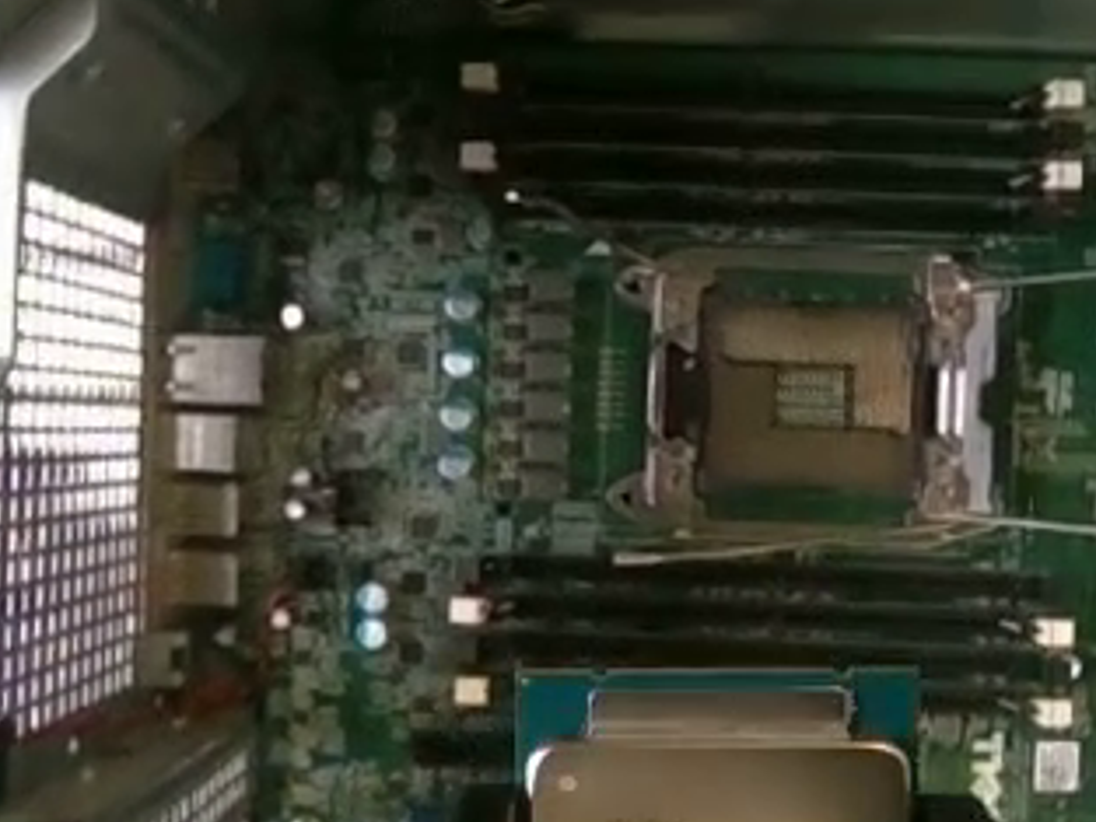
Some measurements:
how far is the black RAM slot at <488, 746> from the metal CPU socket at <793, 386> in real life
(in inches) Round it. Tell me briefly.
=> Roughly 5 inches in a straight line.
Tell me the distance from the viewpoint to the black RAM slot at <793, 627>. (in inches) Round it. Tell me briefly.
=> Looks like 14 inches.
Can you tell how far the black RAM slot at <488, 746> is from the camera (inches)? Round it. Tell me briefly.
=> It's roughly 14 inches from the lens.
